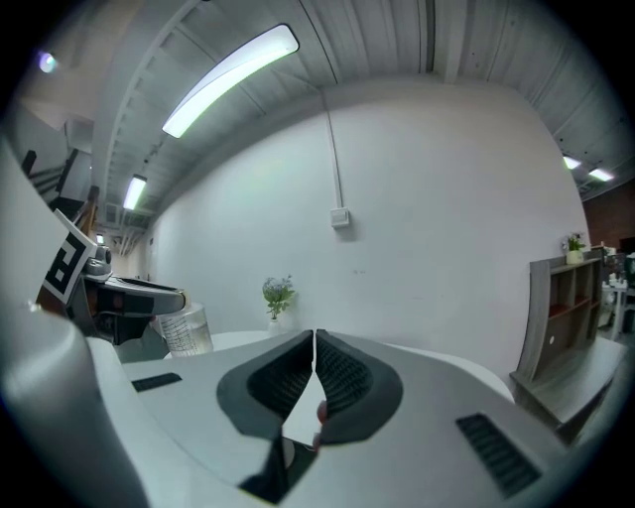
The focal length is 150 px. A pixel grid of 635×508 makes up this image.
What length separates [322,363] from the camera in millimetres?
94

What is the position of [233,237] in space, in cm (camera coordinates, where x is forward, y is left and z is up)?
(99.2, 60.0, 13.1)

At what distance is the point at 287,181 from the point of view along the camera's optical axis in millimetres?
854

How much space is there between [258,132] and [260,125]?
96mm

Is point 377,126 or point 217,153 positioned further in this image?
point 217,153

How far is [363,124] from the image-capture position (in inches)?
27.47

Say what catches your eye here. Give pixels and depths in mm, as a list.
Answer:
- bottle (186, 332): 136 mm

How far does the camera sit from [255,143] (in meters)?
1.025

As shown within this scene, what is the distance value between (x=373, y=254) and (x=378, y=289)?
6.09 inches

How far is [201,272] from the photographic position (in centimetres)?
113.1

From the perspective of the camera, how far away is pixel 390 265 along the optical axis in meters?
0.610

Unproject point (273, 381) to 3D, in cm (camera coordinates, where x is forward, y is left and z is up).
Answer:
(6.5, 2.4, -6.8)

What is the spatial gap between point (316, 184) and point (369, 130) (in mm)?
453

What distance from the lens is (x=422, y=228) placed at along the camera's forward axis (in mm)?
568

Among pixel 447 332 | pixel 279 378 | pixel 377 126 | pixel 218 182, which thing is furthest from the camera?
pixel 218 182

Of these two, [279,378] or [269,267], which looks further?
[269,267]

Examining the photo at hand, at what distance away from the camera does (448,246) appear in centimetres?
51.8

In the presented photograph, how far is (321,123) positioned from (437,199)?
84.7 cm
